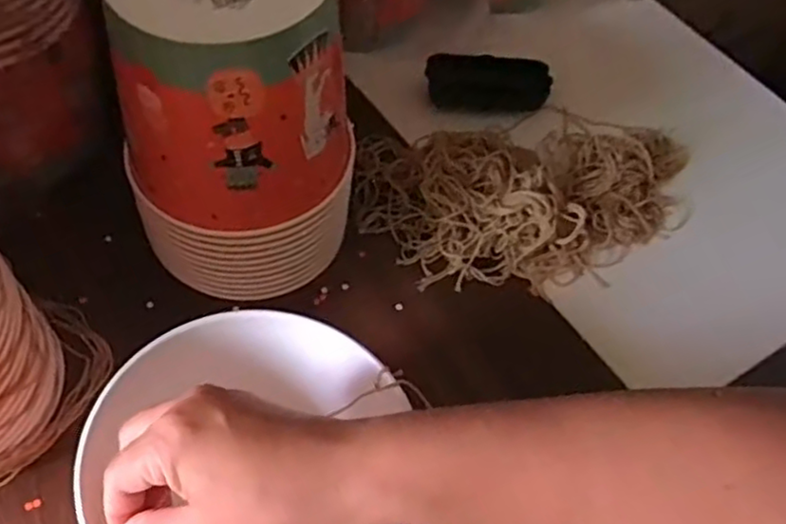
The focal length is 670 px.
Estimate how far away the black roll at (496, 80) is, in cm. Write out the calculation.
Opposite edges: (426, 83), (552, 86)
Physical span ≈ 11.3 cm
Apparent span = √((552 - 426)² + (86 - 83)²) = 126 px
Depth = focal length · physical span / apparent span = 670 · 11.3 / 126 = 60.1 cm
